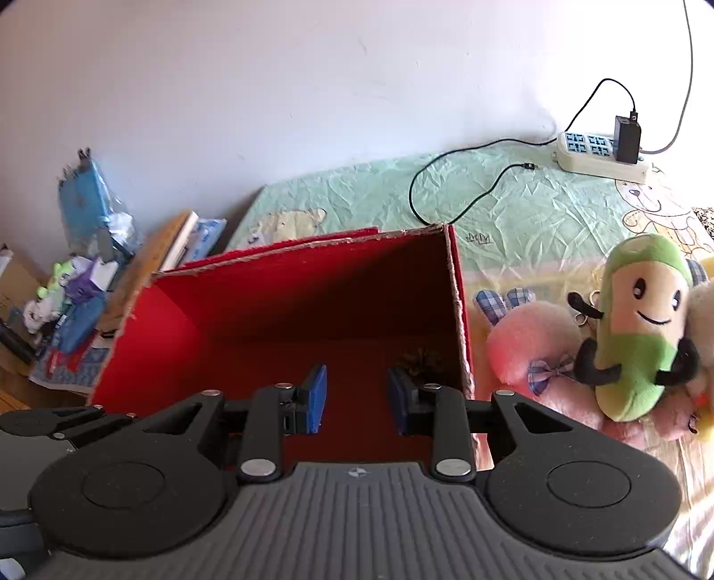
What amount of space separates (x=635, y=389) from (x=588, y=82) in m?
0.55

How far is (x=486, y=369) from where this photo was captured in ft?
0.90

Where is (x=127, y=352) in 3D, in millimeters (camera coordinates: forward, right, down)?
(258, -221, 61)

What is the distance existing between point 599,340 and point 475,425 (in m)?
0.17

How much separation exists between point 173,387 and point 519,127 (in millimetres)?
664

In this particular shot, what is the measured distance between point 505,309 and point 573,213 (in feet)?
0.70

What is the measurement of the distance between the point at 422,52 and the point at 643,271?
1.542ft

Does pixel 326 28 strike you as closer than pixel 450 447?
No

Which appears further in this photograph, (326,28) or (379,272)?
(326,28)

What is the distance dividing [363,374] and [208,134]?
57.5 centimetres

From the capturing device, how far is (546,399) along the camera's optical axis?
20.7cm

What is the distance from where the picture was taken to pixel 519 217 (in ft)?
1.31

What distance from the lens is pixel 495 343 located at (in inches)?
9.45

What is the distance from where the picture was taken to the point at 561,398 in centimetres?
20.3

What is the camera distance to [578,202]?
1.271 ft

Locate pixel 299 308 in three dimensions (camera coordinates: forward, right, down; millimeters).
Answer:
(314, -56, 18)

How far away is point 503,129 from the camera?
0.51 metres

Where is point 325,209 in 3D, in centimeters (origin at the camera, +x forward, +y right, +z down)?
(52.9, -5.3, -12.8)

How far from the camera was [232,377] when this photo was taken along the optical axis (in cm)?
35.2

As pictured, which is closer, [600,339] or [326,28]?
[600,339]

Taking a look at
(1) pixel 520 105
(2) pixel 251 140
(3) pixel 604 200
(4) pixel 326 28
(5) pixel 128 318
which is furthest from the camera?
(2) pixel 251 140

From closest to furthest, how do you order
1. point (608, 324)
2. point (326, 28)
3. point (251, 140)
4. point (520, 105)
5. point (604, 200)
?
point (608, 324), point (604, 200), point (326, 28), point (520, 105), point (251, 140)

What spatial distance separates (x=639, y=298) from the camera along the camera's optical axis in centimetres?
15.7
